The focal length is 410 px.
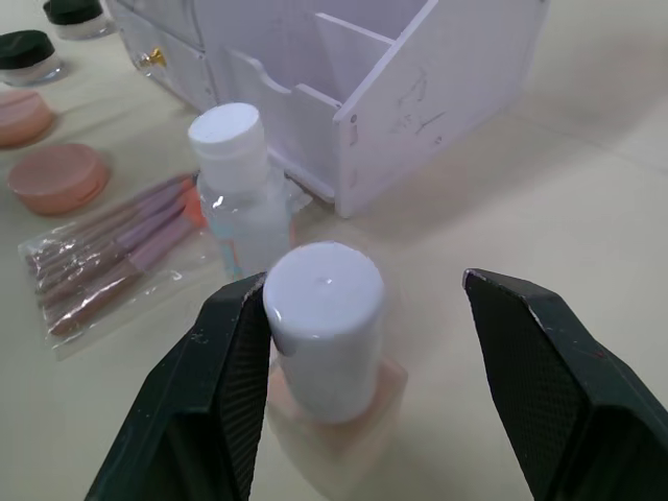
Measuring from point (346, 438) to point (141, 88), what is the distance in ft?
1.119

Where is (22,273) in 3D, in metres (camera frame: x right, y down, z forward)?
(-0.168, 0.015, 0.216)

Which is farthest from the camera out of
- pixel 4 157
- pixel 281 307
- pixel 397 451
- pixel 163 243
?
pixel 4 157

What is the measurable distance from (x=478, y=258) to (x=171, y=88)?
26.3 cm

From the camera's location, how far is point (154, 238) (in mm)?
226

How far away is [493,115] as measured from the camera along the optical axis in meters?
0.295

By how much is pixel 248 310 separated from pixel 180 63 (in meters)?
0.253

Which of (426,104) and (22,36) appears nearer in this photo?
(426,104)

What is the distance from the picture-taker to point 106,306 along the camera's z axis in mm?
202

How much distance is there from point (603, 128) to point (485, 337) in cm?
25.5

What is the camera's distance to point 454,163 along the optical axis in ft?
0.862

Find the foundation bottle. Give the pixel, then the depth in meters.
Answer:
[329, 381], 0.090 meters

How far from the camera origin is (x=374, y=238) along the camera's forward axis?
223mm

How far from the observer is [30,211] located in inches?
9.75

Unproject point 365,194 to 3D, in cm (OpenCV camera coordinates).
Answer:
(1.7, -3.0, 23.7)

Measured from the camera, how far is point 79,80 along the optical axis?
353mm

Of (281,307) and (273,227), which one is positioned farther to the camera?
(273,227)

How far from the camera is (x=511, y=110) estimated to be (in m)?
0.298
